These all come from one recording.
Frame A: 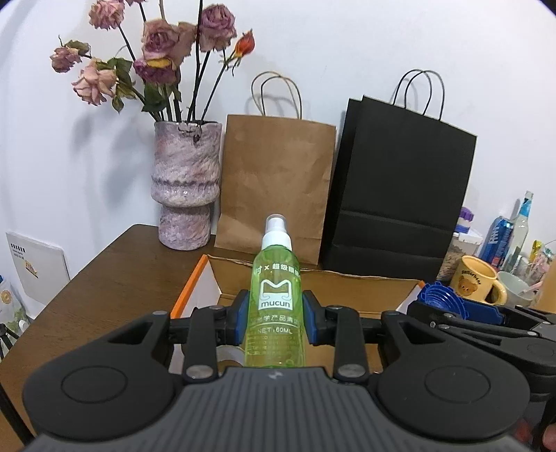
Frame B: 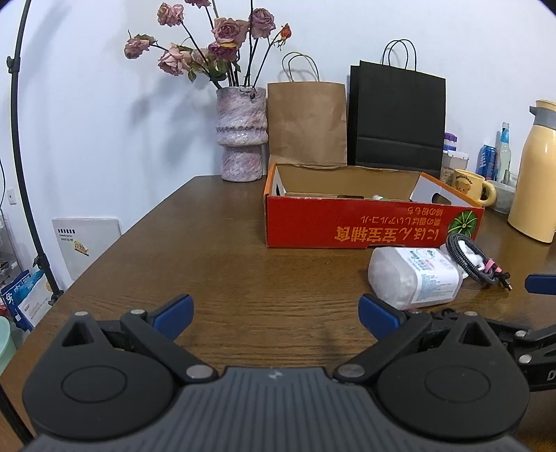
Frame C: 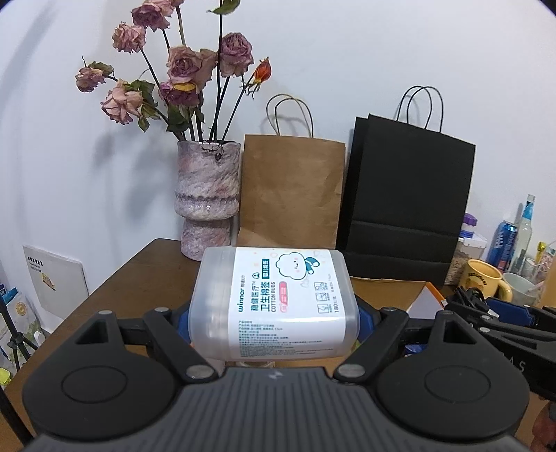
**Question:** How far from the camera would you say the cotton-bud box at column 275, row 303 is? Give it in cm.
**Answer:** 11.6 cm

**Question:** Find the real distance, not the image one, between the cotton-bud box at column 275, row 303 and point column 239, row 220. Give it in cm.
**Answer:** 46.9 cm

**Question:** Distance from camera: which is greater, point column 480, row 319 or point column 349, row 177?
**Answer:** point column 349, row 177

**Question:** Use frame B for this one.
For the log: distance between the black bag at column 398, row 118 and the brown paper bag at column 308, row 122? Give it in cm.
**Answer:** 23.2 cm

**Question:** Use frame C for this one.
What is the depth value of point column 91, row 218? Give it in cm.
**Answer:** 62.9 cm

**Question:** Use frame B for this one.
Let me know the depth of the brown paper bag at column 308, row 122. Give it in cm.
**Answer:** 61.2 cm

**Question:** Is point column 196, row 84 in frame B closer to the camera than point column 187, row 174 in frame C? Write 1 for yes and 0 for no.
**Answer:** 0

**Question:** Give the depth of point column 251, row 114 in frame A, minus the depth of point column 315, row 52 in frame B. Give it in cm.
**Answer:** -10.8 cm

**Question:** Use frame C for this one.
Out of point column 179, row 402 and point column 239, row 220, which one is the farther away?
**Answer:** point column 239, row 220

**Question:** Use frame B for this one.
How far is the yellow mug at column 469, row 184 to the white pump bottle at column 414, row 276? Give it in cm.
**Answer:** 51.8 cm

